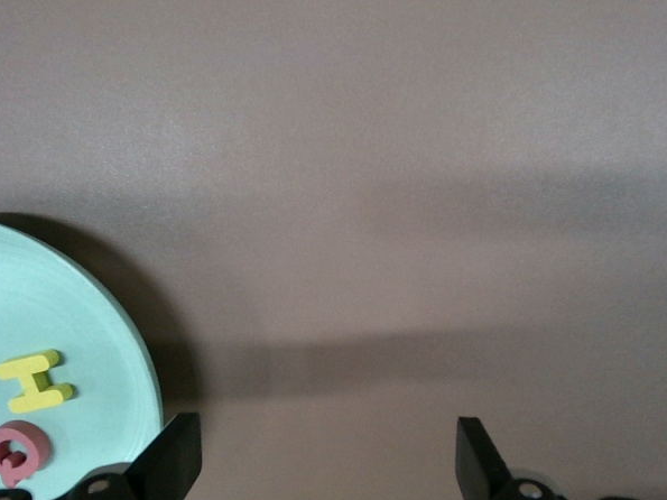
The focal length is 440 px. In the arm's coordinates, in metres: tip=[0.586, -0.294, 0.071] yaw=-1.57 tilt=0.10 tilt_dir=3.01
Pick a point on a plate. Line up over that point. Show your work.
Plate: pixel (51, 305)
Spot straight below the gripper: (339, 361)
Error right in the image ≈ -0.153 m
Error up in the image ≈ 0.035 m
Image right, in the arm's axes = (cos(yaw), sin(yaw)) = (cos(-1.57), sin(-1.57)) = (0.001, -1.000)
Image up, in the arm's axes = (-sin(yaw), cos(yaw)) = (1.000, 0.001)
Move = error right * image right + error up * image up = -0.153 * (0.001, -1.000) + 0.035 * (1.000, 0.001) = (0.035, 0.153) m
New position = tip + move = (0.586, -0.294) + (0.035, 0.153) = (0.621, -0.141) m
Length of the move = sqrt(0.035^2 + 0.153^2) = 0.157 m
Lined up before the move (within 0.02 m)? 0.157 >= 0.02, so no
